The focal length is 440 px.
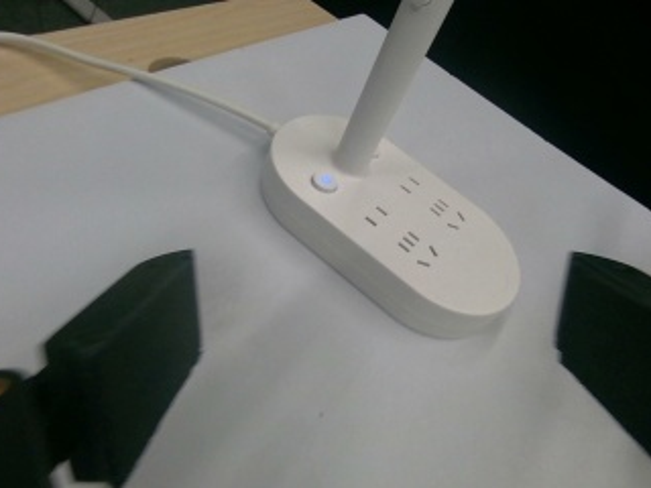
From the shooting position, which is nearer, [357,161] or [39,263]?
[39,263]

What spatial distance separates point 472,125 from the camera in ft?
1.40

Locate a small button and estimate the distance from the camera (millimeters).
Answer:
(324, 181), 261 millimeters

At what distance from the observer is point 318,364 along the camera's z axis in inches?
8.86

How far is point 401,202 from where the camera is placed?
0.903ft

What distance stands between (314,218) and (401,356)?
0.09 meters

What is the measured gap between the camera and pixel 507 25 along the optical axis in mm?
485

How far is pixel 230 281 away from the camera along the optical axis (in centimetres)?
23.8

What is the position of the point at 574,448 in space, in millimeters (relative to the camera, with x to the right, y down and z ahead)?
(139, 114, 241)

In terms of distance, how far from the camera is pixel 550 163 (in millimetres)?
428

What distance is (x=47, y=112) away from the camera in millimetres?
272

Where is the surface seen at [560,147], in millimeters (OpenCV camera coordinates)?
(275, -113, 506)

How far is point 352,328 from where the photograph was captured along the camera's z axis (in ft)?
0.80

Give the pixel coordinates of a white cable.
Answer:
(108, 66)

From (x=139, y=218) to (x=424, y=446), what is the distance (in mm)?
191

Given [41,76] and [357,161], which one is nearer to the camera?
[357,161]

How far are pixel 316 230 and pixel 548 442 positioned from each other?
0.17 meters

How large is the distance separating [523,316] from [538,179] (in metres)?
0.17

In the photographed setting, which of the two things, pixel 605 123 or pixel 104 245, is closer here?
pixel 104 245
